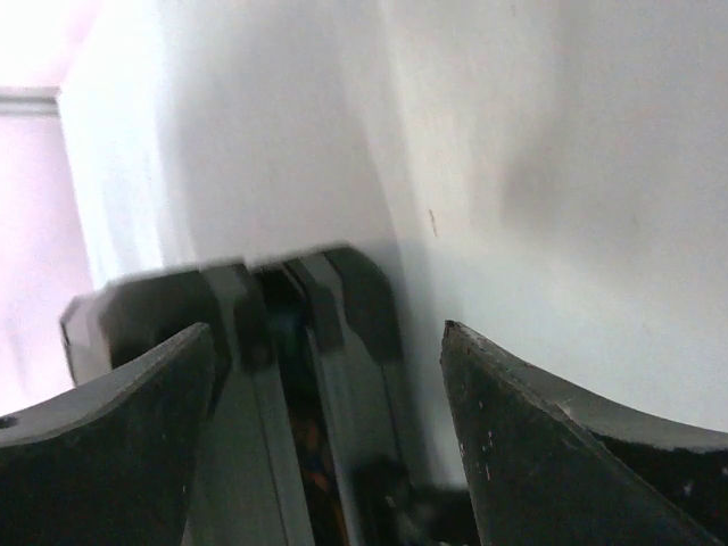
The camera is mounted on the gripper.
Operator: Compute the depth of the spot at (626, 413) in camera coordinates.
A) 0.02 m
B) 0.08 m
C) 0.04 m
Robot: B
Operator: Compute the depth of the spot at (513, 108) in camera coordinates.
A) 0.51 m
B) 0.16 m
C) 0.09 m
D) 0.28 m
Robot: B
Operator: Compute the depth of the spot at (606, 441) in camera coordinates.
A) 0.04 m
B) 0.06 m
Robot: B
Operator: Compute the depth of the spot at (569, 487) in camera coordinates.
A) 0.04 m
B) 0.07 m
Robot: B
